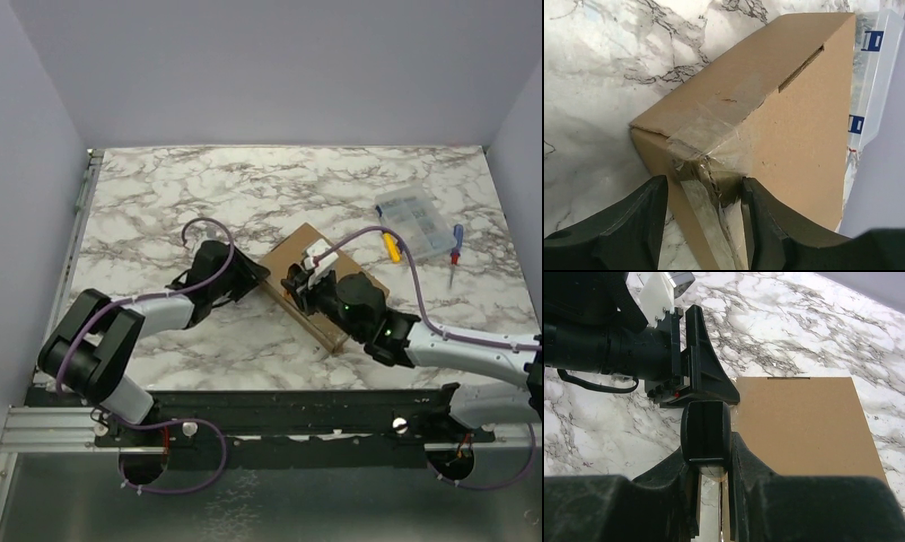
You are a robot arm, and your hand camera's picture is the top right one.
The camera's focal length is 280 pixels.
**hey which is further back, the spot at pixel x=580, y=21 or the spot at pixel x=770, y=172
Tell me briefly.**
Probably the spot at pixel x=770, y=172.

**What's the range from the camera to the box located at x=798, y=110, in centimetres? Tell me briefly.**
It's 17.5 cm away.

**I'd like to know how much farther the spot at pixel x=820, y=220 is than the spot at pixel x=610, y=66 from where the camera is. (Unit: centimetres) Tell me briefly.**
Roughly 13.1 cm.

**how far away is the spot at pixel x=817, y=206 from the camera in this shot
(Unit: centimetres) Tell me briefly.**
I'd estimate 25.2 cm.

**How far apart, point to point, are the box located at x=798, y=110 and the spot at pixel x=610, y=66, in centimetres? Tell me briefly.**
Best guess: 11.2 cm.

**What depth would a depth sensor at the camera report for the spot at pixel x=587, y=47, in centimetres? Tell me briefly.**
About 13.0 cm from the camera.

